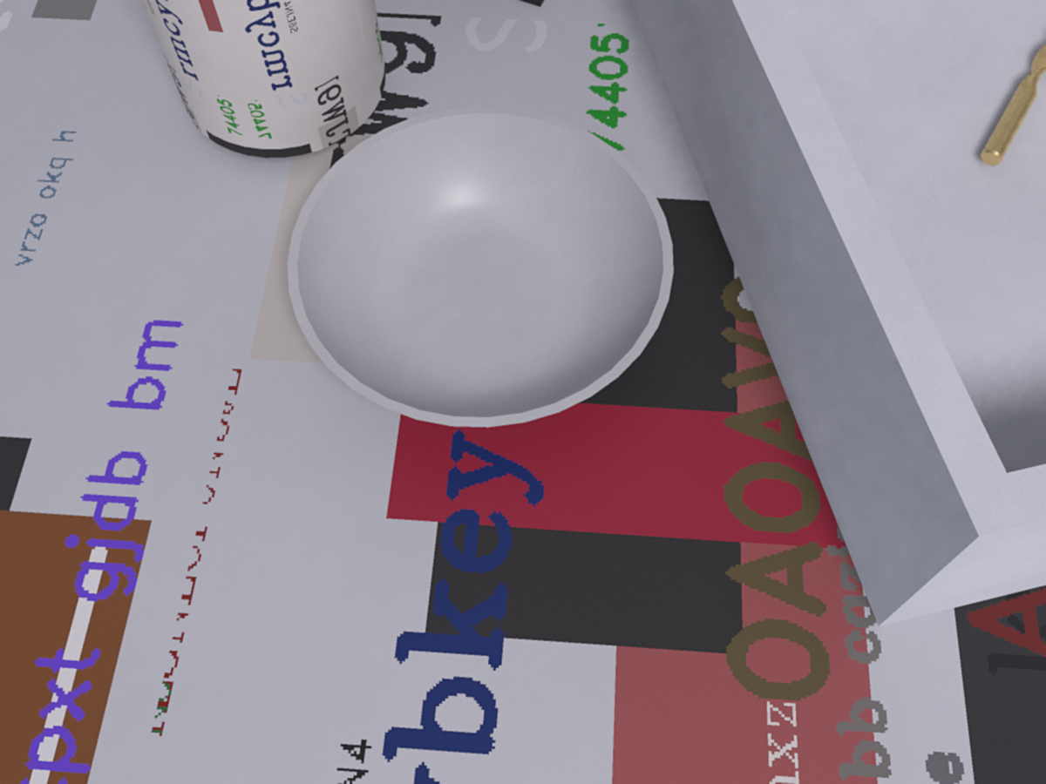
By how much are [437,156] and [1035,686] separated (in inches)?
9.43

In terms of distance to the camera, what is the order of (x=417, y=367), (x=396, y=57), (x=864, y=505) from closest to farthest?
(x=864, y=505) → (x=417, y=367) → (x=396, y=57)

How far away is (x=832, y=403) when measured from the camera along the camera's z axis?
0.978 ft

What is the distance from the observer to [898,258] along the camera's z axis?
267mm

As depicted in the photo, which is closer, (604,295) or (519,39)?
(604,295)

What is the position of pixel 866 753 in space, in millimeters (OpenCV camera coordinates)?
(92, 97, 284)

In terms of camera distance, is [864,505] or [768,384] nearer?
[864,505]

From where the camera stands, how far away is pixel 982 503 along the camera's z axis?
0.237 m

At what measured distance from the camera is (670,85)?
0.383m

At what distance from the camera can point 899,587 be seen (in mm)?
280

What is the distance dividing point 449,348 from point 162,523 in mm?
101

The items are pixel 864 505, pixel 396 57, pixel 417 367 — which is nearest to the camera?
pixel 864 505

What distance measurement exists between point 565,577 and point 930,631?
0.103 m

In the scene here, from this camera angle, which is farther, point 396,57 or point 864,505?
point 396,57

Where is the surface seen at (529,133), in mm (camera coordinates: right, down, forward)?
(2, -85, 349)

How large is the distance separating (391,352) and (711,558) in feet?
0.381

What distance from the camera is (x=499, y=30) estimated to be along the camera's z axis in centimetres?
40.5

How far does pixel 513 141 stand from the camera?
35.1 cm

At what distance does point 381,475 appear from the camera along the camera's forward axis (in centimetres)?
32.1

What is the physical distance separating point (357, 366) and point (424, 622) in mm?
77

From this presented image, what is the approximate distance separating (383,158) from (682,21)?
11.0 centimetres

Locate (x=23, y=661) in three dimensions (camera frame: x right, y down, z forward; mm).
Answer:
(-139, 75, 296)

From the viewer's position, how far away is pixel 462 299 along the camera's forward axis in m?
0.345
